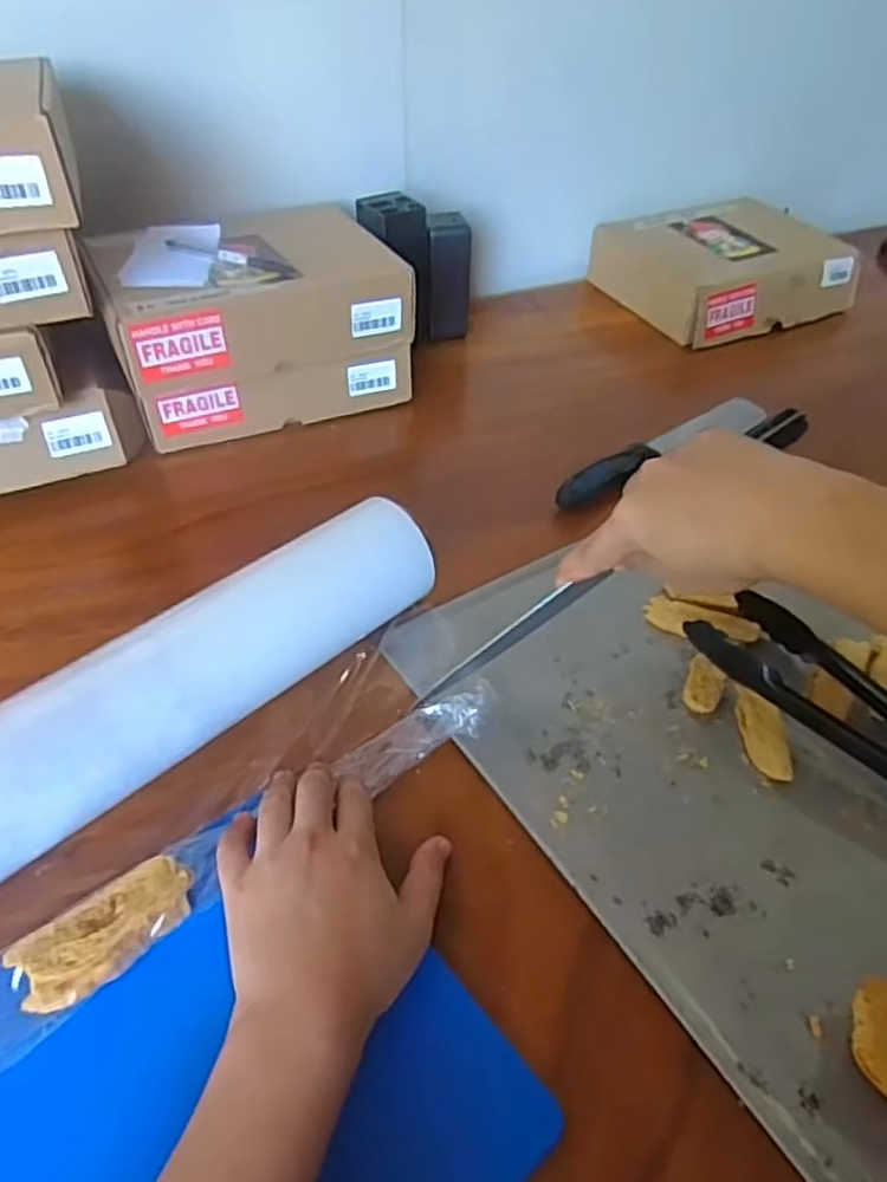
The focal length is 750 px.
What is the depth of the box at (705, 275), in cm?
96.6
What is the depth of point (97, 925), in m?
0.368
